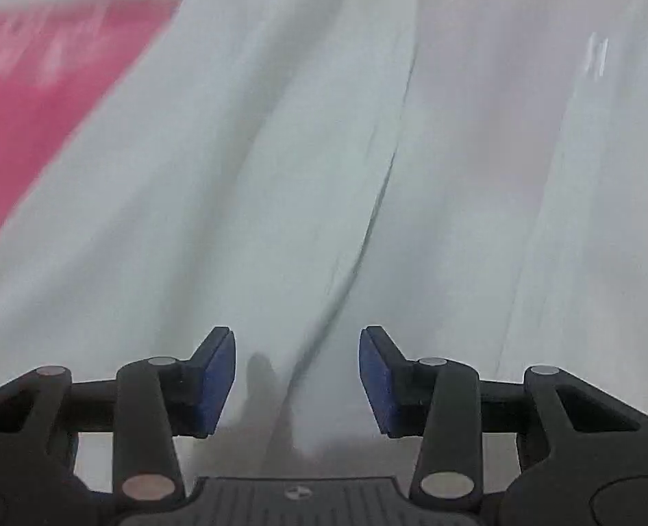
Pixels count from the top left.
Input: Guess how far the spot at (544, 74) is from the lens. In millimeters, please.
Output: Somewhere near 219 mm.
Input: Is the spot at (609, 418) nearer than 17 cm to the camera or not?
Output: yes
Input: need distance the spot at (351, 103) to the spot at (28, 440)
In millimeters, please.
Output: About 206 mm, straight-line.
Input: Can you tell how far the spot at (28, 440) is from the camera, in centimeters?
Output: Looks like 6.2 cm.
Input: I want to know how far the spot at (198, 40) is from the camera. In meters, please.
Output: Roughly 0.262 m.
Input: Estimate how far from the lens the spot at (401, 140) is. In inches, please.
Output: Looks like 8.7 in.
